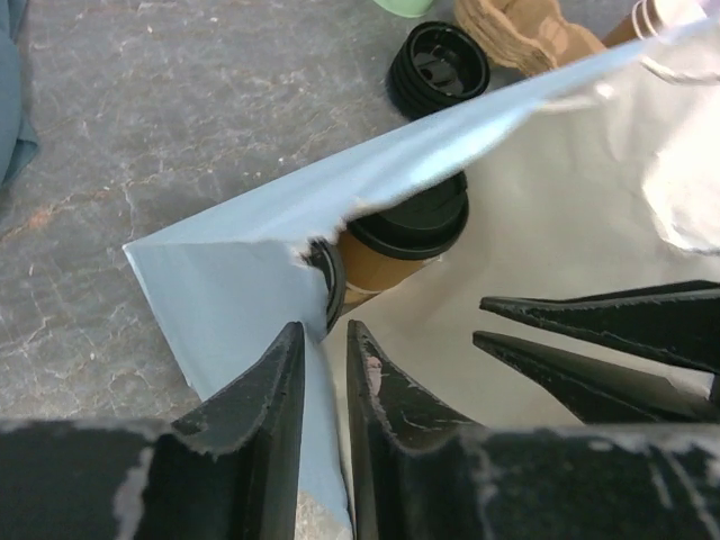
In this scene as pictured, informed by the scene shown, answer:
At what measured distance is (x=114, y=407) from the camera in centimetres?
31.7

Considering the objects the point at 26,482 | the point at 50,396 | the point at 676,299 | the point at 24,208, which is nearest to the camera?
the point at 26,482

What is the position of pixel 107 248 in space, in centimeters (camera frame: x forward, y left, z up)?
(34.2, 18.4, 1.6)

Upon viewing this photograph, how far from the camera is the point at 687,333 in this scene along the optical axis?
4.72 inches

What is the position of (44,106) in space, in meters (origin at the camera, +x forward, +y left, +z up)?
(0.348, 0.237, 0.123)

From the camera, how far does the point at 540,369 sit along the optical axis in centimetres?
16.2

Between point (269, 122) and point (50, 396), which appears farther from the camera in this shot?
point (269, 122)

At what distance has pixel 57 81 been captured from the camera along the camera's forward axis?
35.8 centimetres

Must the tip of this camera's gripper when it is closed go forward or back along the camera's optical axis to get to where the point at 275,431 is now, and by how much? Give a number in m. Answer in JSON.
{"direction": "back", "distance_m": 0.074}

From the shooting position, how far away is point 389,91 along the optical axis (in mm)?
497

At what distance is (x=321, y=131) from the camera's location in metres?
0.449

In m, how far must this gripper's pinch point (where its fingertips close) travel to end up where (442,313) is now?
0.260

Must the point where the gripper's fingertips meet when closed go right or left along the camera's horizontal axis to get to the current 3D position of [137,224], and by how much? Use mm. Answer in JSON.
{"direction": "left", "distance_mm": 157}

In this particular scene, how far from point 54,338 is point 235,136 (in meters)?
0.212

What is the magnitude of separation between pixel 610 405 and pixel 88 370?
0.310 meters

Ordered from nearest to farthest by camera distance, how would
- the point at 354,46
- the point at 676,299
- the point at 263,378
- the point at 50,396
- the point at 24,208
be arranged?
the point at 263,378
the point at 676,299
the point at 50,396
the point at 24,208
the point at 354,46

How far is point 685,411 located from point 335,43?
0.454 m

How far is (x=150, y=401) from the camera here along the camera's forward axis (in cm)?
32.8

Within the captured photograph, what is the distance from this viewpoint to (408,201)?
0.965 ft

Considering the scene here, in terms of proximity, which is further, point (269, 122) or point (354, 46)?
point (354, 46)

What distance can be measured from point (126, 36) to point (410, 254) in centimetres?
30.6

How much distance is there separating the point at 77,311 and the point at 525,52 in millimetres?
481

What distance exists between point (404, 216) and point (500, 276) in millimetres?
115

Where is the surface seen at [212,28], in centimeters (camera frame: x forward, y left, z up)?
(42.9, 13.4, 21.7)

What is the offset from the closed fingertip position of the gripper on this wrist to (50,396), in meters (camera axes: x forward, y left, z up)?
(0.153, 0.191, -0.063)

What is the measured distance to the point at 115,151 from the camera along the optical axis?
36.3 cm

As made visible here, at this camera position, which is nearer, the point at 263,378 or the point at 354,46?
the point at 263,378
